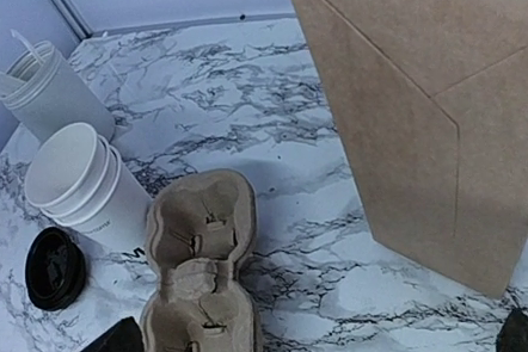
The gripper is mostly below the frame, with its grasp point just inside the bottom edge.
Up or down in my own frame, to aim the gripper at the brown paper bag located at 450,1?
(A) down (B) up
(B)
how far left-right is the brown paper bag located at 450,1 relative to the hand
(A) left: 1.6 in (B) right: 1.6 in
(B)
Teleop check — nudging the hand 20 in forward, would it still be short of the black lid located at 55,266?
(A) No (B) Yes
(A)
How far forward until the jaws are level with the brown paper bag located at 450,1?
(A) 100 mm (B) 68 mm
(B)
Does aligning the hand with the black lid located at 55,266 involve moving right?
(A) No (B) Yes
(A)
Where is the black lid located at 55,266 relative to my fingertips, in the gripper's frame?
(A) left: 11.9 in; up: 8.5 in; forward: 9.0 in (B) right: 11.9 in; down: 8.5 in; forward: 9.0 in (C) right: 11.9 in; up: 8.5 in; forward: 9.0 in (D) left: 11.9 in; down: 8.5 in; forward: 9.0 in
(D)
